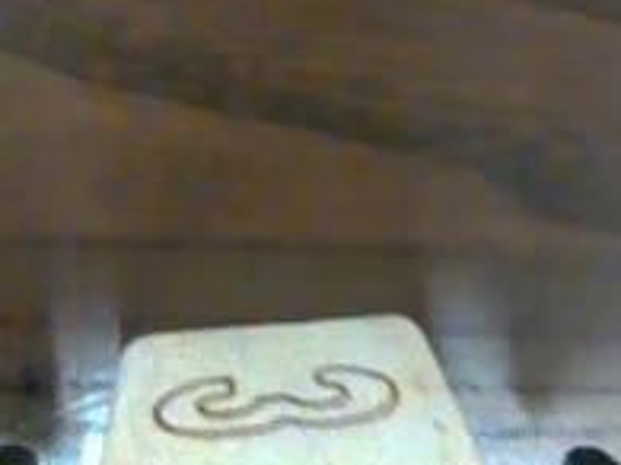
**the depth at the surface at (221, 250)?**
around 4.0 inches

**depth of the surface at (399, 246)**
around 4.0 inches

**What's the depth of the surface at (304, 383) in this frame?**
around 3.6 inches

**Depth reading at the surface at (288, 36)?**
around 3.7 inches

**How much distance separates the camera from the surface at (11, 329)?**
around 4.0 inches

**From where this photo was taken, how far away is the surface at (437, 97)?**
around 3.9 inches

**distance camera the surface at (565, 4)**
around 3.8 inches

